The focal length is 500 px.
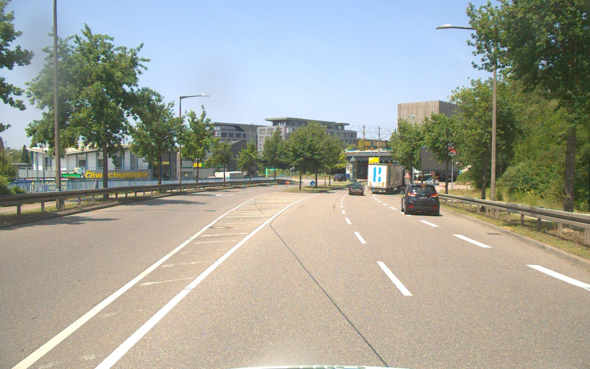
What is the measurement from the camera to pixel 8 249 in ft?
34.1

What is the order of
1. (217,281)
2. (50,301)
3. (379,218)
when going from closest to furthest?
(50,301) → (217,281) → (379,218)

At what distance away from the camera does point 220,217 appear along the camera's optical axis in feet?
66.0

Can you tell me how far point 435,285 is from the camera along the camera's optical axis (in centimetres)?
759

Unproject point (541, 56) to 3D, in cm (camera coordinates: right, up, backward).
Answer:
(678, 335, -1390)

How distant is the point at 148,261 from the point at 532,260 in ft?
25.6

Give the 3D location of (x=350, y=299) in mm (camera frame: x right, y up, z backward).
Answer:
(669, -1495, -6597)

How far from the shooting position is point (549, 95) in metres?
13.9

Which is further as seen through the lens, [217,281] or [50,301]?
[217,281]

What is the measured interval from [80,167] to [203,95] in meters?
27.6

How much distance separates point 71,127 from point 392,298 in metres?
23.7

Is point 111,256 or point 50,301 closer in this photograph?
point 50,301

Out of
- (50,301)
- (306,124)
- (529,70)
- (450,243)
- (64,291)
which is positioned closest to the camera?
(50,301)

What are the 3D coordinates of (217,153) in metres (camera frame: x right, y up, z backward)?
(-10.90, 3.52, -65.49)

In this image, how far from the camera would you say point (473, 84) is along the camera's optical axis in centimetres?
2591

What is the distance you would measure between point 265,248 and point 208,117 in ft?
141

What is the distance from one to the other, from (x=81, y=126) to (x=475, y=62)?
19644 millimetres

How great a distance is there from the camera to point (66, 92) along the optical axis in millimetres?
25935

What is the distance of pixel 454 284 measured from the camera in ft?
25.2

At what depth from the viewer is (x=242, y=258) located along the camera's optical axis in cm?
1005

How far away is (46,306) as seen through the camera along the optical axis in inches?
233

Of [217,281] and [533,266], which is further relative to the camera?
[533,266]

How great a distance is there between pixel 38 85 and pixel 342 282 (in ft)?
89.5
